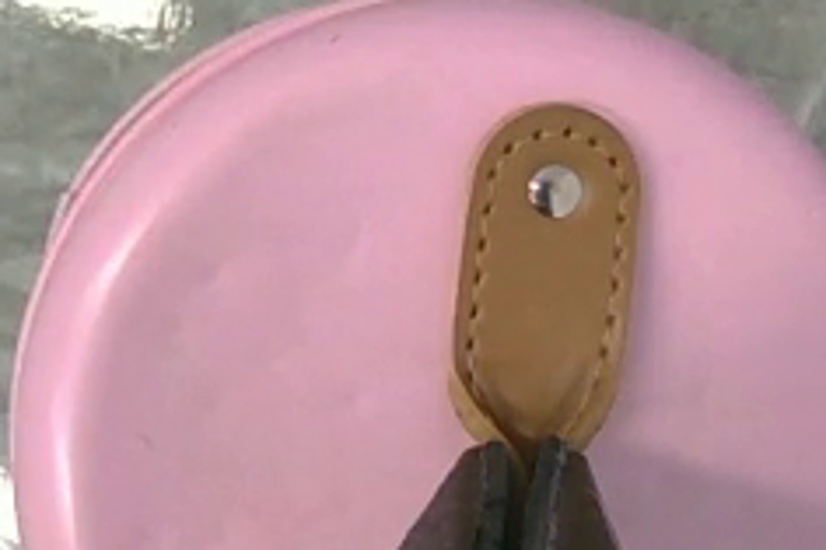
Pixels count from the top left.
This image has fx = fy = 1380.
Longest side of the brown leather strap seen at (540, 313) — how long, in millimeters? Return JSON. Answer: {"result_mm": 38}
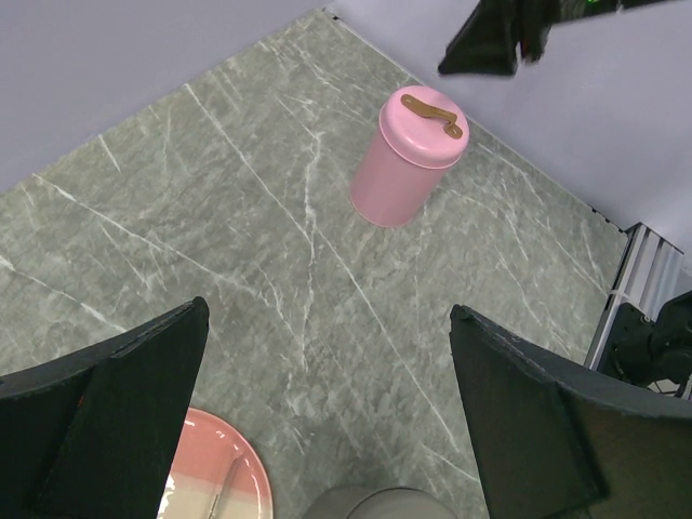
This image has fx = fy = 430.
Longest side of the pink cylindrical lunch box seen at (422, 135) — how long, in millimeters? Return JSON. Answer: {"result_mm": 186}
